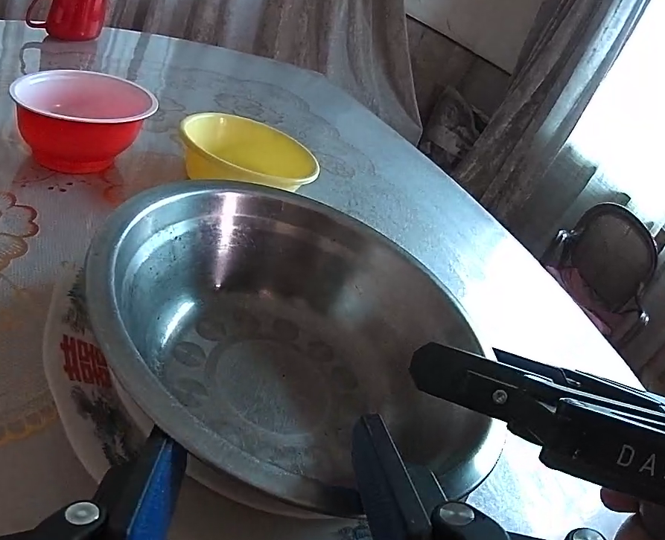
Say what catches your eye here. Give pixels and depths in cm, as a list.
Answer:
- decorated white plate (80,373): 13.4 cm
- round steel bowl (273,321): 22.5 cm
- red bowl (83,128): 24.9 cm

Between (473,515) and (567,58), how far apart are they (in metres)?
2.588

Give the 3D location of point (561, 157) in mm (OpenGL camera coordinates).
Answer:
(1243, 613, -2190)

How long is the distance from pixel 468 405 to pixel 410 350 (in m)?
0.076

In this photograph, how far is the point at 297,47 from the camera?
1661 millimetres

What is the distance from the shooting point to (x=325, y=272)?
236 mm

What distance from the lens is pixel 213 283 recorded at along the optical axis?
0.697 feet

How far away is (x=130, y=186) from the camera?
11.89 inches

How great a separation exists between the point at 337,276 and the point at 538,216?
2.370m

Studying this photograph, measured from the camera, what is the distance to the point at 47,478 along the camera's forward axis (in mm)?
132

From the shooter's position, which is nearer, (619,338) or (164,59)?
(164,59)

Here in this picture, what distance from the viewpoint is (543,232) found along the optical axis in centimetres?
228.3

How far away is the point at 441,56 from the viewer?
2.530 metres

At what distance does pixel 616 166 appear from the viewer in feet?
6.554

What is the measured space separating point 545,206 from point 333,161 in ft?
6.934

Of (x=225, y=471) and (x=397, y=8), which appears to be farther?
(x=397, y=8)

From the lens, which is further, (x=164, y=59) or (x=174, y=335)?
(x=164, y=59)

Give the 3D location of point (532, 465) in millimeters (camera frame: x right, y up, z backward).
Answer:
(136, -124, -262)
